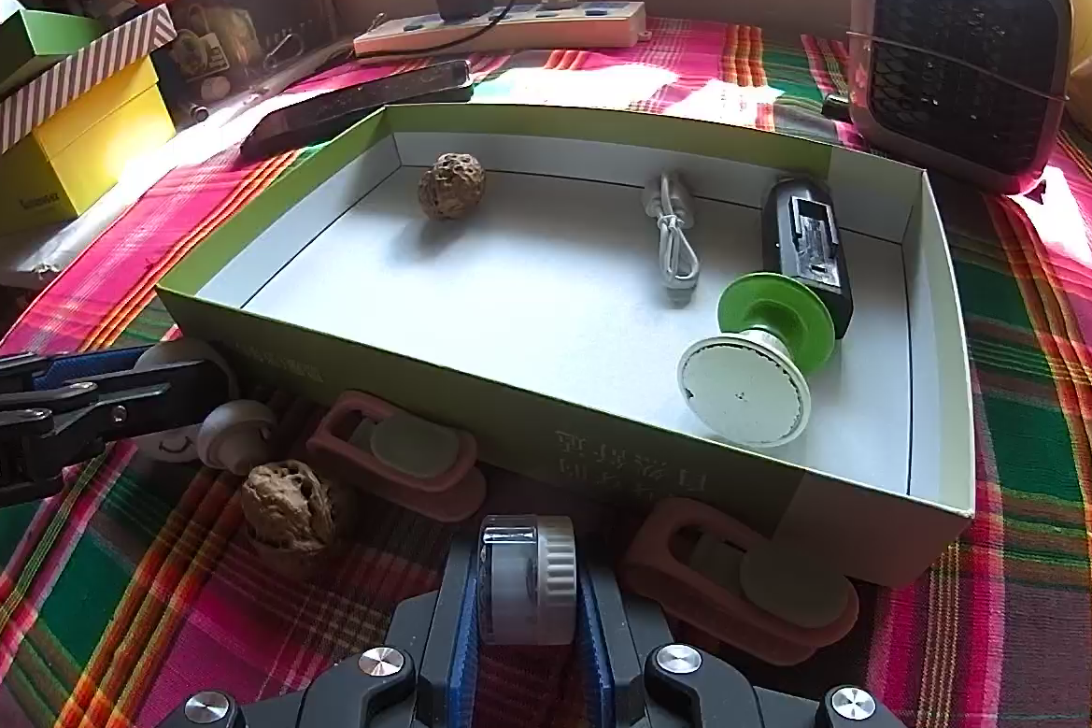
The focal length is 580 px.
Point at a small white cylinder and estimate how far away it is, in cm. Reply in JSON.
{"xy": [527, 578], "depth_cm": 10.5}
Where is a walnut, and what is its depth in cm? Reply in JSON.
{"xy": [451, 186], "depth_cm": 21.0}
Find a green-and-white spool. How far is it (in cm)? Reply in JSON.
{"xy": [759, 359], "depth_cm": 11.8}
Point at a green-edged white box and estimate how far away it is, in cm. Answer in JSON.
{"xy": [379, 384], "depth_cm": 13.9}
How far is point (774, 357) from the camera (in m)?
0.117
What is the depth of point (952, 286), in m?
0.119
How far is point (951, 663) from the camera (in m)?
0.096
